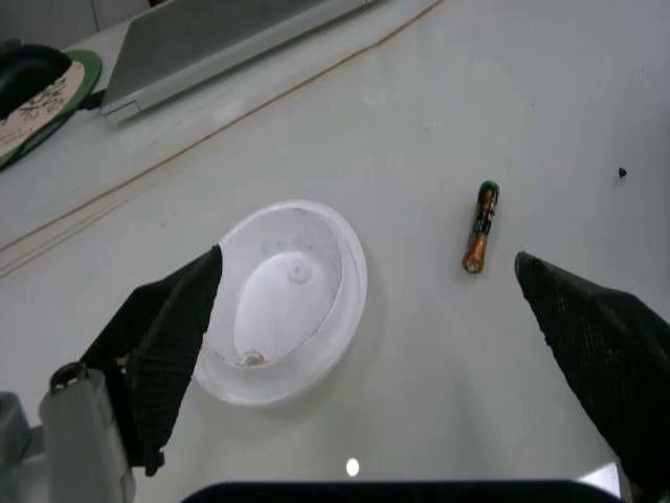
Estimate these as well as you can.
The distance from the camera to pixel [205, 44] comes out to 33.0 cm.
Measured point to point, pixel [303, 77] and pixel [205, 44] are 11.4 cm apart.
The vector from pixel [25, 233] to pixel [24, 373] has a length of 12.0 cm.
The depth of pixel [303, 77] is 29.1 cm.
Of pixel [25, 233] and pixel [501, 80], the one in front from the camera's view is pixel [501, 80].
